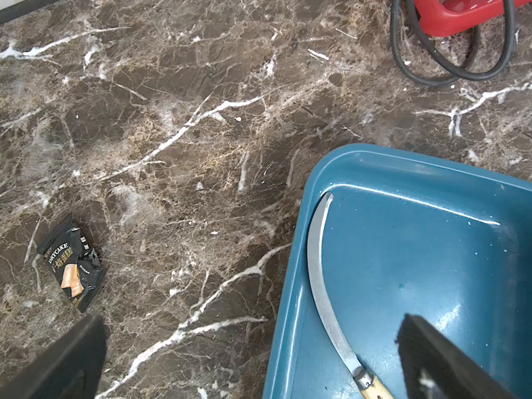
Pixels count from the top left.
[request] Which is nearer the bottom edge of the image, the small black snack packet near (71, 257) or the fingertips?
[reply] The fingertips are closer to the bottom edge than the small black snack packet near (71, 257).
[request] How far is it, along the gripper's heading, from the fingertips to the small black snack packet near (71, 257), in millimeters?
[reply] It's 160 mm.
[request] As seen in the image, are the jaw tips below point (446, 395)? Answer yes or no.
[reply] No.
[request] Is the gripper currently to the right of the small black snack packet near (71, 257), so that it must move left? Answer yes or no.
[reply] Yes.
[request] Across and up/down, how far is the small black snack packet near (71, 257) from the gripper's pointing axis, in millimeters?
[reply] It's 179 mm to the left and 124 mm down in the gripper's frame.
